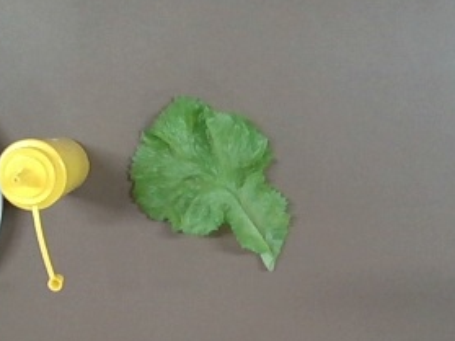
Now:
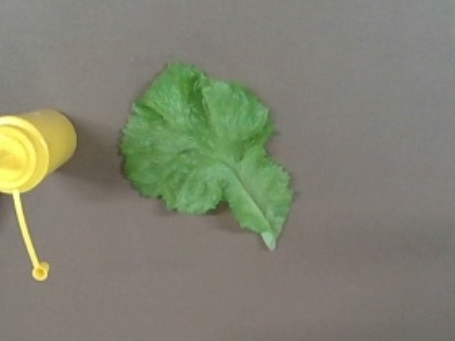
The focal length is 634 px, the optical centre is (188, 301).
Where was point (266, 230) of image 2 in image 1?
[265, 252]
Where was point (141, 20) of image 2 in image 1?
[150, 57]
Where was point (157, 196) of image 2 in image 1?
[163, 219]
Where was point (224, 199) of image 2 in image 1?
[226, 222]
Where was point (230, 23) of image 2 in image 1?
[232, 61]
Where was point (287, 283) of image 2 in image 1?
[285, 302]
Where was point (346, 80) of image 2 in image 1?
[339, 113]
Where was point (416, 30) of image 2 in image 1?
[403, 68]
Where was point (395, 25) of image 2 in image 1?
[383, 63]
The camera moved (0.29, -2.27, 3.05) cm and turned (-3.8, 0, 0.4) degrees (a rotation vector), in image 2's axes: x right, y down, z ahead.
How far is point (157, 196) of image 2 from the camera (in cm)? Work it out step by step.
Match in image 1: (163, 219)
Lens distortion: small
Without the rotation = (163, 219) rotated by (3.8, 0, -0.4) degrees = (162, 176)
Shift in y = 176 − 196 = -20 px
Pixels from centre = 176 − 301 = -125 px
Depth = (focal length × move down − pixels from centre × move ahead) / shift = (634 × (-2.27) − (-125) × 3.05) / (-20) = (-1439.18 − (-381.25)) / (-20) = -1057.93 / (-20) = 52.9 cm
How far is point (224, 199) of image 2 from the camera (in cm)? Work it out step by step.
Match in image 1: (226, 222)
Lens distortion: small
Without the rotation = (226, 222) rotated by (3.8, 0, -0.4) degrees = (226, 179)
Shift in y = 179 − 199 = -20 px
Pixels from centre = 179 − 301 = -122 px
Depth = (focal length × move down − pixels from centre × move ahead) / shift = (634 × (-2.27) − (-122) × 3.05) / (-20) = (-1439.18 − (-372.1)) / (-20) = -1067.08 / (-20) = 53.4 cm
